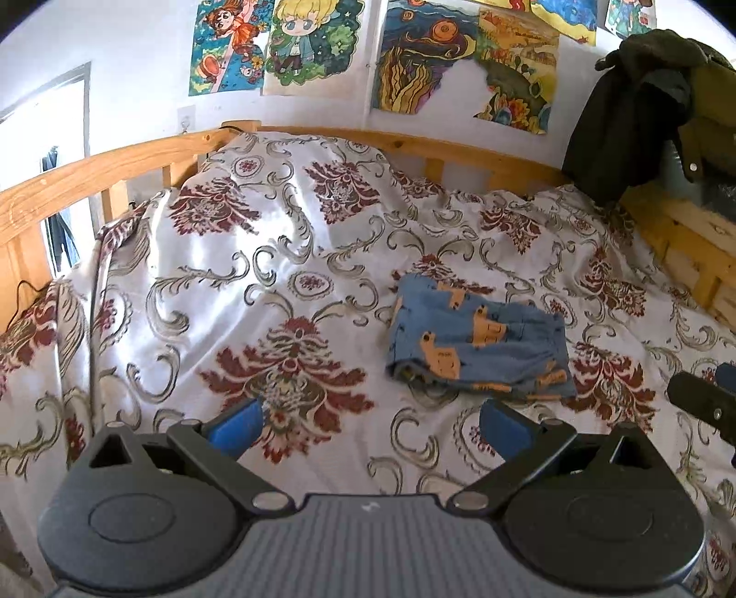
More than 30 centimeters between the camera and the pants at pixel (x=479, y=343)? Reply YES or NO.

YES

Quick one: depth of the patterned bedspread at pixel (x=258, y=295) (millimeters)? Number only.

411

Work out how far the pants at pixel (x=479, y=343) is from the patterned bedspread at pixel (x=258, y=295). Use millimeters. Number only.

272

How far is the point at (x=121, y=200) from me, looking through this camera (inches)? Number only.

15.9

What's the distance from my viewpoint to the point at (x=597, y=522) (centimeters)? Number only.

4.4

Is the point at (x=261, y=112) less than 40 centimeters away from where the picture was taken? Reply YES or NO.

NO

